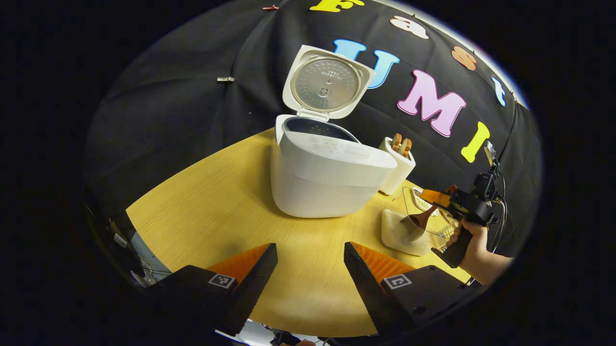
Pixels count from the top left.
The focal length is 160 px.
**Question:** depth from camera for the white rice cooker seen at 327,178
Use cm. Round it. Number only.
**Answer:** 23

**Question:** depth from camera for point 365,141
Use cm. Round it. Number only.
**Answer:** 71

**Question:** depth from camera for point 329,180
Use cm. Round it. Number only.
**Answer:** 23

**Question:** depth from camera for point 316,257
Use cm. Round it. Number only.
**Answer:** 26

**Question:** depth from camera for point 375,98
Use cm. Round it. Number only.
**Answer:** 58

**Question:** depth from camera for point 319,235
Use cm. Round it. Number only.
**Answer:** 31

